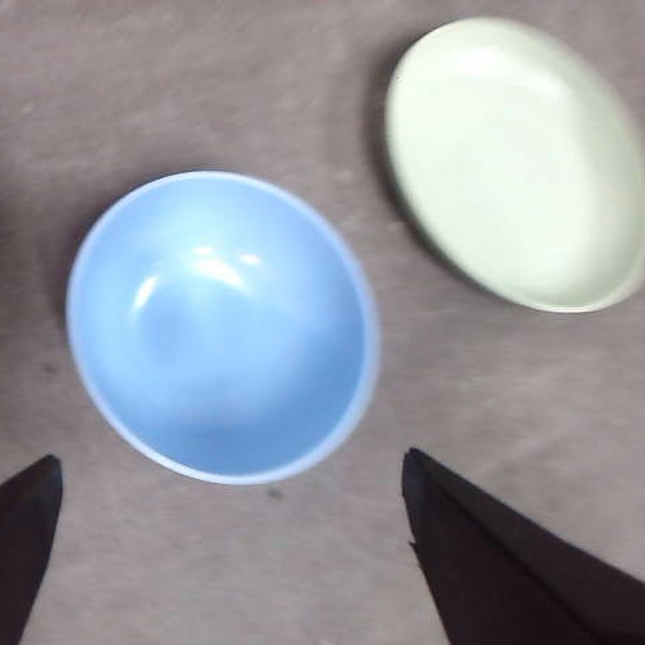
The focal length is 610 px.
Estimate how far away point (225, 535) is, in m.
0.29
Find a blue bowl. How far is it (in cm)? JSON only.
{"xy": [222, 325], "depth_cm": 30.5}
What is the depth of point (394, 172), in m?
0.35
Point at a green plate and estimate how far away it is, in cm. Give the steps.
Position in the image: (518, 155)
Opposite edges: (433, 32), (613, 302)
Size in pixels = √((613 - 433)² + (302 - 32)²) = 324 px
Real size ≈ 19.9 cm
Depth = focal length · real size / size in pixels = 610 · 19.9 / 324 = 37.5 cm
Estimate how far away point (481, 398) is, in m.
0.35
